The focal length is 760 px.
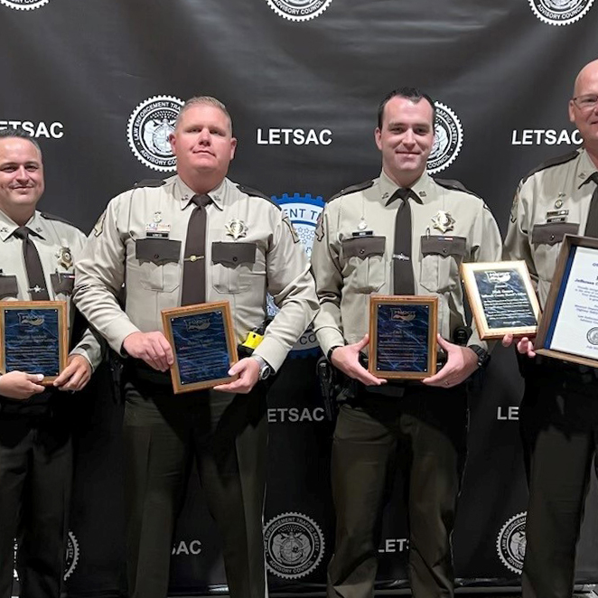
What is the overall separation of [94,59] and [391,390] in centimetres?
181

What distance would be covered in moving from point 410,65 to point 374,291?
109 centimetres

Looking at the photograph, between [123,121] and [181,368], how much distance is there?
1204 millimetres

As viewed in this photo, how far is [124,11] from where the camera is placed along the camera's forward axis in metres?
3.14

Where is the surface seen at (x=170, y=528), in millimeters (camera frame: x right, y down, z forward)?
(-469, 838, 2764)

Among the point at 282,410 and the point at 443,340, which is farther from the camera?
the point at 282,410

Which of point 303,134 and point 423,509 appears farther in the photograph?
point 303,134

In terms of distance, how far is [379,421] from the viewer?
2720 millimetres

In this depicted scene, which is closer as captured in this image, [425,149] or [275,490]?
[425,149]

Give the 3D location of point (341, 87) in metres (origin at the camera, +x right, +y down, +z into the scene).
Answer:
(0.18, -0.90, 3.25)

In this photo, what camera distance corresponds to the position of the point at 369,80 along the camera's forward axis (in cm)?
325

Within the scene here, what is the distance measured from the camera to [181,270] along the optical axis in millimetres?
2715

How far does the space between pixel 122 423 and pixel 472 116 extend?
197 cm

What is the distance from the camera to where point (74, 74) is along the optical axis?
3141mm

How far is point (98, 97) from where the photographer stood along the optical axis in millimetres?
3161

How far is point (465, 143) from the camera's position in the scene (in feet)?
10.8

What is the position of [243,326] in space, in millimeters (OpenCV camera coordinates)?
(-202, 100, 2773)

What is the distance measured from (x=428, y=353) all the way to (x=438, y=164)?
106 cm

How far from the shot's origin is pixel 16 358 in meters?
2.56

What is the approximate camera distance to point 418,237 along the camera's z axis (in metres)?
2.75

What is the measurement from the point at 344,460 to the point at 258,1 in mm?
1895
